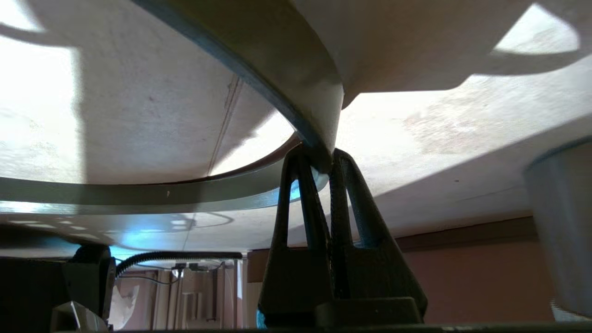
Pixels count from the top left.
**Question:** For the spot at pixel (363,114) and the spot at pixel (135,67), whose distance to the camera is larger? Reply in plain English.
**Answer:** Farther: the spot at pixel (363,114)

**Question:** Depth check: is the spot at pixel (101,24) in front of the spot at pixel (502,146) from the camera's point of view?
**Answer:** Yes

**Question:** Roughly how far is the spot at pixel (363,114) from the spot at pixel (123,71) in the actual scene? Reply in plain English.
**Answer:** It comes to 0.096m.

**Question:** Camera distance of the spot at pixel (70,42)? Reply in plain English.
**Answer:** The camera is 0.087m from the spot at pixel (70,42).

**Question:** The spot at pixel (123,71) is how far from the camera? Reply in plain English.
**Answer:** The spot at pixel (123,71) sits about 0.101m away.

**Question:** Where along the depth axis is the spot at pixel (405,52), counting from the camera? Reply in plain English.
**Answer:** That's 0.099m.

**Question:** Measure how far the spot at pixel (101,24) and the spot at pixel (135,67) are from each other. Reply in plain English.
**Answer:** Roughly 0.019m in a straight line.

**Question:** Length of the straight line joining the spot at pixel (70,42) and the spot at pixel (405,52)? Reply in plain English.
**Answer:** roughly 0.104m

